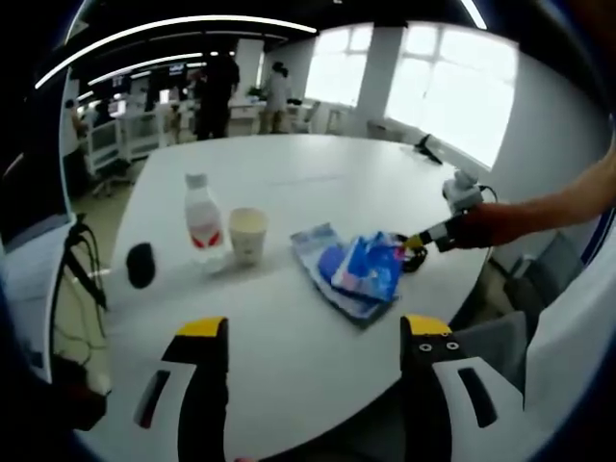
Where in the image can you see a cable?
(77, 261)

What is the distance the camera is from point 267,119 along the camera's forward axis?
9.828 feet

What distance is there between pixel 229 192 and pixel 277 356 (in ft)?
1.460

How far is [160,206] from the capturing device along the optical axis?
428mm

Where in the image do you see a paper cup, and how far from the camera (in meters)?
(247, 233), 0.296 meters

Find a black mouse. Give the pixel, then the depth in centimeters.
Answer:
(141, 263), 26.6 centimeters

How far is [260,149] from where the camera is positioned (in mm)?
852

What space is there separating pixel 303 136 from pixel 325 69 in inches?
143.38

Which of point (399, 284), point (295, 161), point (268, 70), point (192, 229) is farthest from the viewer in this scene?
point (268, 70)

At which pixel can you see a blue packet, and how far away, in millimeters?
(371,268), 344 millimeters

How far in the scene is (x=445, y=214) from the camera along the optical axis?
67.3 cm

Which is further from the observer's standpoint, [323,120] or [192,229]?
[323,120]

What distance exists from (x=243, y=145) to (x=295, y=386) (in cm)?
95.0

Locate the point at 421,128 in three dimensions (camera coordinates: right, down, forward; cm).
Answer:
(148.6, -142.3, 230.5)

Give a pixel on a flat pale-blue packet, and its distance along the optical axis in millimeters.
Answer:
[313, 244], 400 millimeters

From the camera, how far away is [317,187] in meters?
0.631

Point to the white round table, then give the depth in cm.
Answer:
(289, 173), 68.0 cm

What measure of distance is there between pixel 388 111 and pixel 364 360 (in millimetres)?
3341

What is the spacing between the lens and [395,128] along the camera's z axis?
2601 millimetres

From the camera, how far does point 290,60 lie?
4107mm

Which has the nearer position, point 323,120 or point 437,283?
point 437,283

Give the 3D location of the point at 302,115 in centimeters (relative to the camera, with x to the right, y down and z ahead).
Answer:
(-20.7, -206.2, 322.8)

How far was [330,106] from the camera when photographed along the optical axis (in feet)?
10.817
